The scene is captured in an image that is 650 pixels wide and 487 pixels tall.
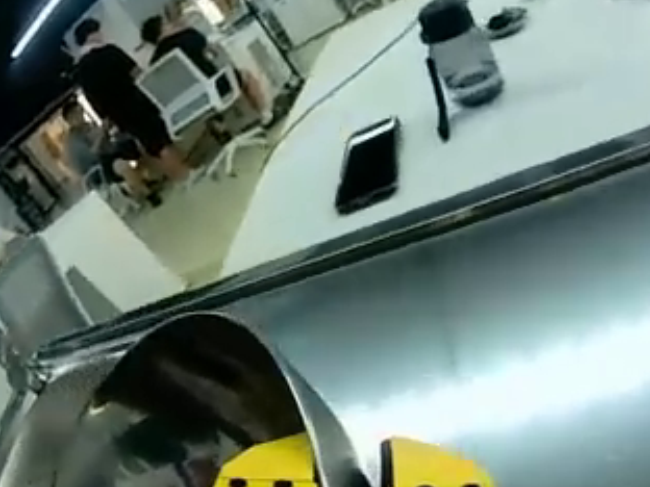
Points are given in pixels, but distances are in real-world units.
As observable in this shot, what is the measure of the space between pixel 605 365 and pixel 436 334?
0.330ft

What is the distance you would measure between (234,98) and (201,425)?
3.21m

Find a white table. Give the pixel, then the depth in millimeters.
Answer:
[548,67], 466 millimeters

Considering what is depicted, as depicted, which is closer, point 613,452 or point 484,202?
point 613,452

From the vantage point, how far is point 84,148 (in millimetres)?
3660

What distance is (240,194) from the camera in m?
2.83

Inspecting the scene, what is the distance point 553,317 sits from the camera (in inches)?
8.22

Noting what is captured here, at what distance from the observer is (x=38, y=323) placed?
94.7 centimetres

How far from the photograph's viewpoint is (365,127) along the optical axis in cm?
59.2

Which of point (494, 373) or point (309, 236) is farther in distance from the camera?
point (309, 236)

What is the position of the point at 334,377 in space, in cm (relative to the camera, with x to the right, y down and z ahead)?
(0.5, 8.5, 26.9)

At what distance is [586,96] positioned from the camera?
0.39 metres

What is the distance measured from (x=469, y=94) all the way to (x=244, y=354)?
17.57 inches

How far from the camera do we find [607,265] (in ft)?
0.68

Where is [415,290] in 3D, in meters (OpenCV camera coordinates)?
(0.059, 0.031, 0.282)

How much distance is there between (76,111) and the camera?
138.80 inches

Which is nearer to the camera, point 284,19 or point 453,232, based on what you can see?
point 453,232

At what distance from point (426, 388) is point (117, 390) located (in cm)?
15.8
